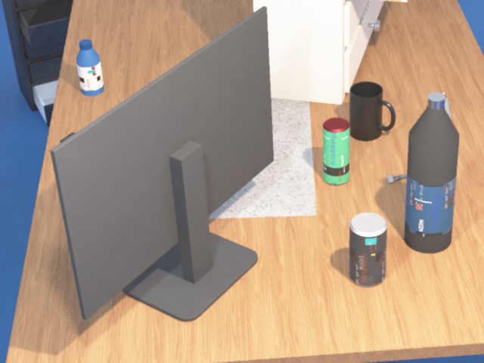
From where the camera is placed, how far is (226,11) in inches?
110.67

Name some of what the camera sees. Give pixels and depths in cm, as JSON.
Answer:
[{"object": "can", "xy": [367, 249], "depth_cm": 184.5}]

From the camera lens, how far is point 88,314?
172.5cm

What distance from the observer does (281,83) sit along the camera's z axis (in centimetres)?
241.4

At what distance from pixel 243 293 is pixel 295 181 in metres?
0.35

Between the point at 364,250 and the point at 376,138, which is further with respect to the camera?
the point at 376,138

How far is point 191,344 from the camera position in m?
1.80

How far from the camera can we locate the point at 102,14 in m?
2.84

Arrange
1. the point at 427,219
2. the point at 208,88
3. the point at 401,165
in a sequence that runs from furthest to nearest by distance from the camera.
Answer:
the point at 401,165 > the point at 427,219 > the point at 208,88

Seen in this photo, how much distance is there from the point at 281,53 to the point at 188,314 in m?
0.75

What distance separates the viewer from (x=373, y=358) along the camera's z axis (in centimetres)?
178.2

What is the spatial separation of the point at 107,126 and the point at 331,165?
0.64m

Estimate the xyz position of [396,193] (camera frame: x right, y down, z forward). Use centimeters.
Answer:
(30.8, 2.3, 212.1)

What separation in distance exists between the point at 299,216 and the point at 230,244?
16.2 centimetres

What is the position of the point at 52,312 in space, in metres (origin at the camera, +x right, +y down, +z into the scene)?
(-0.336, 0.233, 1.889)

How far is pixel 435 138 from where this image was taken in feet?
5.99

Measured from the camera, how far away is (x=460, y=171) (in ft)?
7.12

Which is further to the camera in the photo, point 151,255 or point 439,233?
point 439,233
